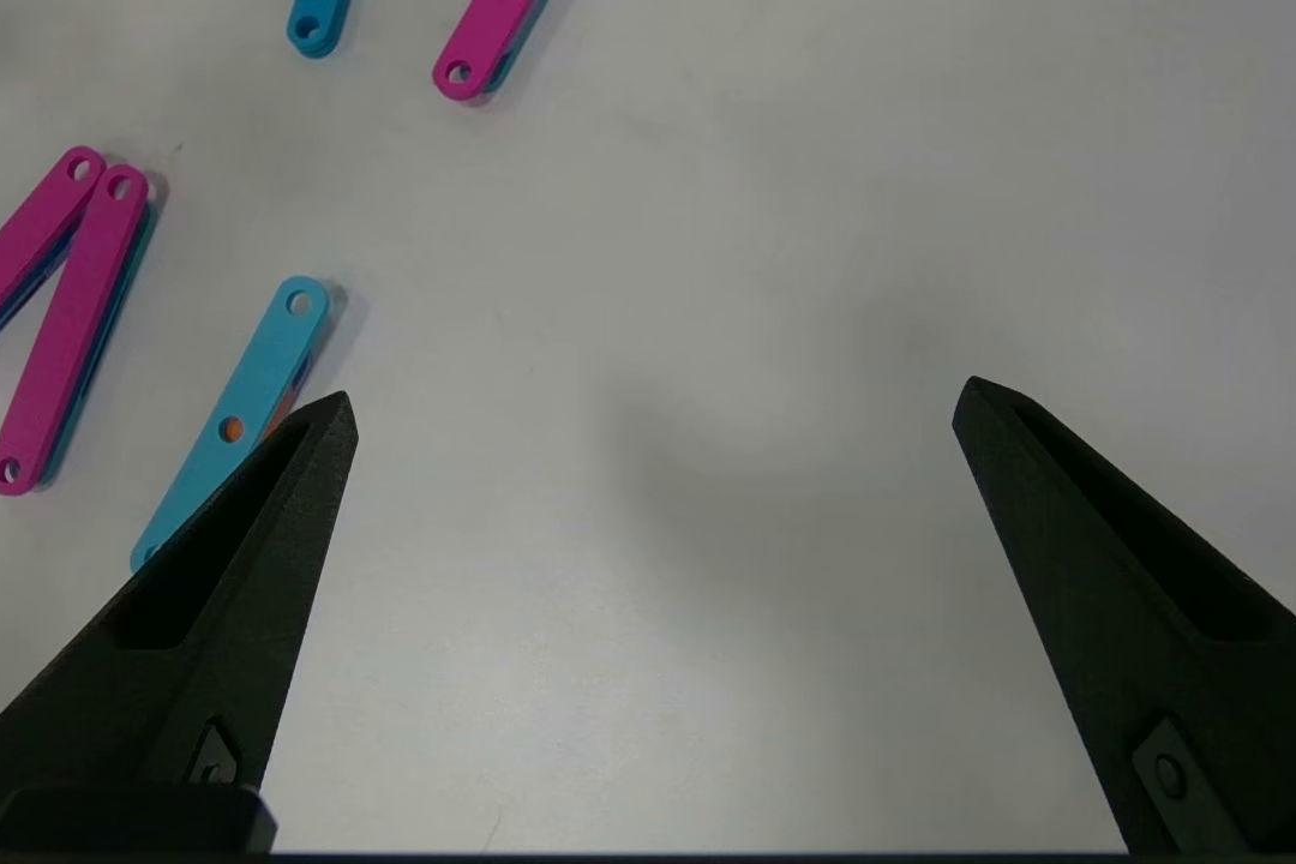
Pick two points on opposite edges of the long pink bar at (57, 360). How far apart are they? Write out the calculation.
True span: about 12.7 cm
Edges: (6, 493), (132, 168)
Span in pixels = sqrt((132 - 6)^2 + (493 - 168)^2) = 349 px
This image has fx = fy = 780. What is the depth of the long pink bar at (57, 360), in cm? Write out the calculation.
Distance from the camera = focal length * true span / span in pixels = 780 * 12.7 / 349 = 28.4 cm
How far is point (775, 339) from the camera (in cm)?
26.1
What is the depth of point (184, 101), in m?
0.307
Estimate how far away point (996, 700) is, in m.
0.234
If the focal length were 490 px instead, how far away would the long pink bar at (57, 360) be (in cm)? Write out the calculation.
Distance from the camera = focal length * true span / span in pixels = 490 * 12.7 / 349 = 17.8 cm
